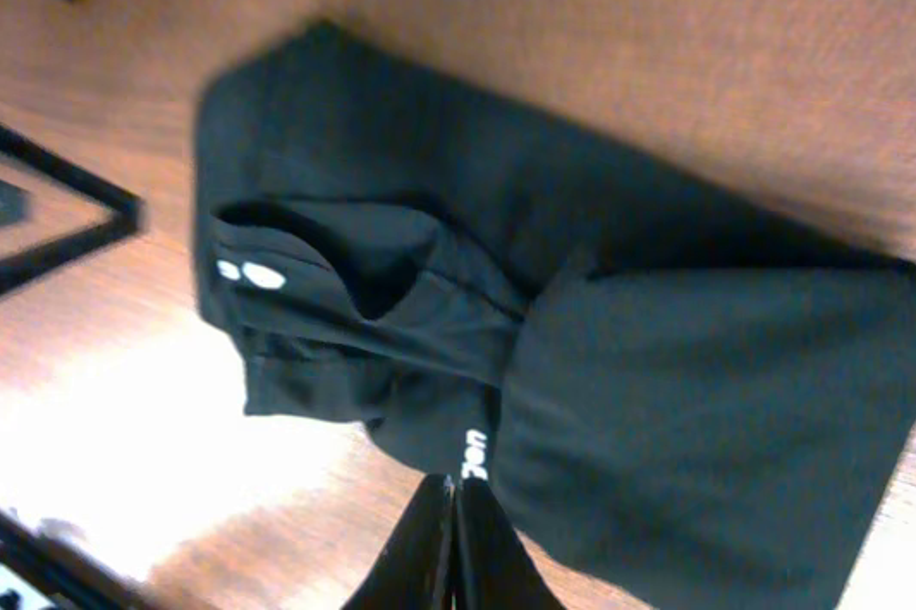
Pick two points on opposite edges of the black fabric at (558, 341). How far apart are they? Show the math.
Real size ≈ 37.1 cm
Edges: (198, 193), (888, 478)
Size in the image = √((888 − 198)² + (478 − 193)²) = 747 px
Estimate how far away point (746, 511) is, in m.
0.209
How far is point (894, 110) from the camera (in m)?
0.208
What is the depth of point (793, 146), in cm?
22.2
